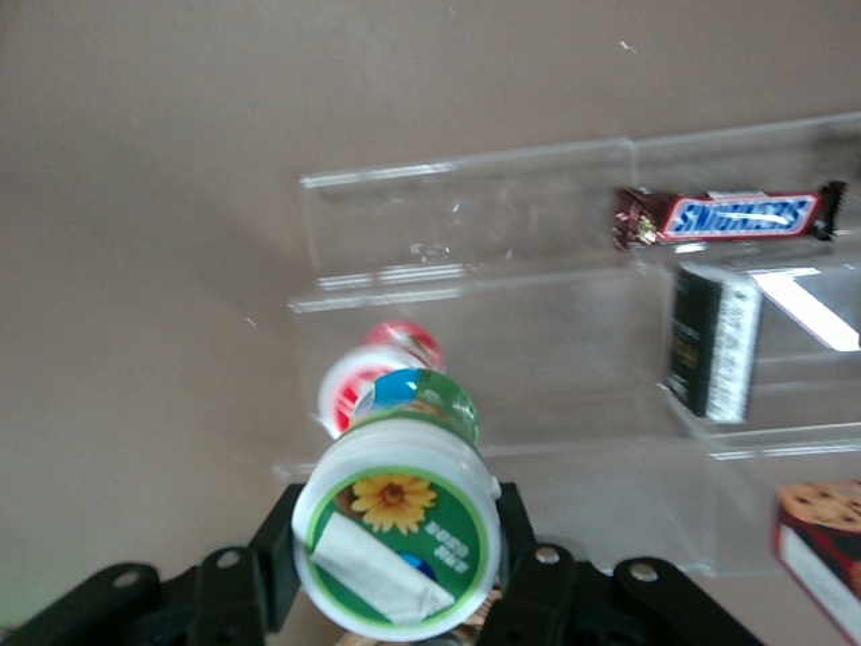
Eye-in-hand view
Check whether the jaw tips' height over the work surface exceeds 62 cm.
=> no
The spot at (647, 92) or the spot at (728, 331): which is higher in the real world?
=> the spot at (728, 331)
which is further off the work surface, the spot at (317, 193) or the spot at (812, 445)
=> the spot at (812, 445)
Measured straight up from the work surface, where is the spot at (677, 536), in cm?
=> 14.8 cm
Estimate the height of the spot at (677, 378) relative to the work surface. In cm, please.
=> 11.4 cm
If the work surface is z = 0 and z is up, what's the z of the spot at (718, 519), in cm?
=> 14.8 cm
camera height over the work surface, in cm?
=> 39.9 cm
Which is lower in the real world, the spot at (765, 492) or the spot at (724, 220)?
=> the spot at (724, 220)
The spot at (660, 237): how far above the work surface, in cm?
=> 4.3 cm
